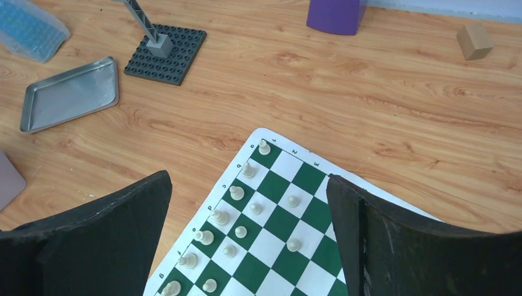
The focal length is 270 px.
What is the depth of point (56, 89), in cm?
53.2
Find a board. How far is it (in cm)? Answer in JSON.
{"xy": [267, 271], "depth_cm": 34.0}
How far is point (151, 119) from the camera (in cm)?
46.5
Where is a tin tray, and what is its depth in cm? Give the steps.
Pixel: (77, 92)
Endpoints: (22, 110), (117, 79)
Span in pixels = √((117 − 22)² + (110 − 79)²) = 100 px
Physical span ≈ 19.8 cm
Depth = focal length × physical span / span in pixels = 270 × 19.8 / 100 = 53.5 cm
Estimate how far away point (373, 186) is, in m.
0.359
